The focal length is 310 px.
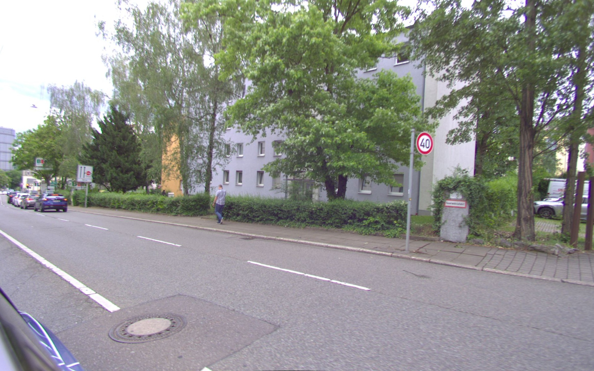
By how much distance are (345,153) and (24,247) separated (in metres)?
9.93

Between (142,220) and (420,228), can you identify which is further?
(142,220)

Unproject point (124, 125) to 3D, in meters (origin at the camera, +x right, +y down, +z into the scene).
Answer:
(-17.92, -6.16, 33.00)

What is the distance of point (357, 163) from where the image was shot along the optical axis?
11.0 metres

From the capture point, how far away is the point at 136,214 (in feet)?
70.6

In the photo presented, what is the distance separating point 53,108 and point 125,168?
16.8m

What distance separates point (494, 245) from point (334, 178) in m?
7.15

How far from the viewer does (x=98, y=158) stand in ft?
110

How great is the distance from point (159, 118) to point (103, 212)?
10.7 m

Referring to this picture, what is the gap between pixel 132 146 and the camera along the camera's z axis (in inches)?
1272

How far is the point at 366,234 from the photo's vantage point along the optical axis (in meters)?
10.8

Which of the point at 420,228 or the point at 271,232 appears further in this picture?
the point at 271,232

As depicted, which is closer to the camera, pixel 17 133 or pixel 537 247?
pixel 537 247

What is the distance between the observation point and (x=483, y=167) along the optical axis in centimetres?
3393

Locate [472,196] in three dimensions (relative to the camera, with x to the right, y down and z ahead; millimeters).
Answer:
(5138, 335, 8808)

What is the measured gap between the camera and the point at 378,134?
42.0 feet

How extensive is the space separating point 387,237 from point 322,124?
4534 millimetres

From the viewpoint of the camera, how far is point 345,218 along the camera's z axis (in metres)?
11.4

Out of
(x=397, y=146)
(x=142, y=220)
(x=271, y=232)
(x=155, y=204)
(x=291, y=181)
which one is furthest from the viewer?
(x=291, y=181)

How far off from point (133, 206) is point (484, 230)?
23.8 metres

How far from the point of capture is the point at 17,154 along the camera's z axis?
165 ft

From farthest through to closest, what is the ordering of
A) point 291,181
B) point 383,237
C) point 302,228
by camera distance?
point 291,181 → point 302,228 → point 383,237

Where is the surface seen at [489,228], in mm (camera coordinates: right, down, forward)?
(5883, 1287, 9203)
